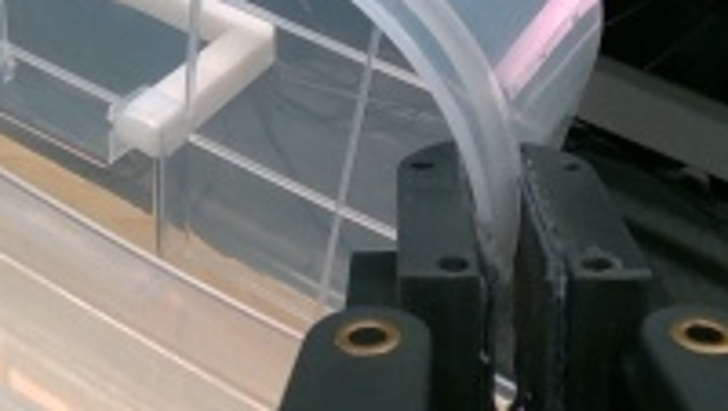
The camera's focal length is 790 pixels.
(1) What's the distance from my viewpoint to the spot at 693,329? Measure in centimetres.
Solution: I'd say 7 centimetres.
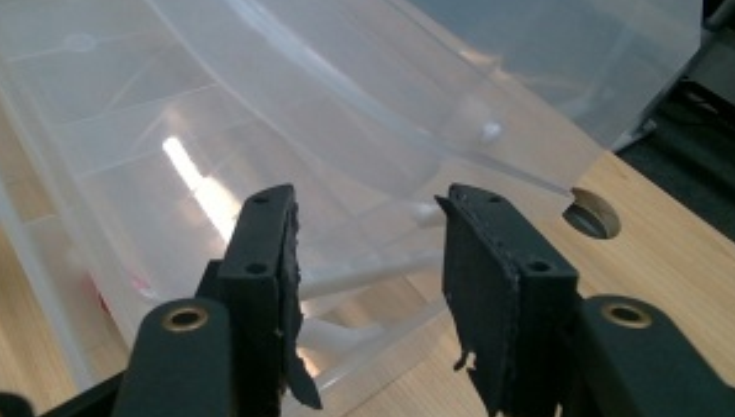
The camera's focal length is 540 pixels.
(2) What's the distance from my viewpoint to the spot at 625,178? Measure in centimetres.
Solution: I'd say 45 centimetres.
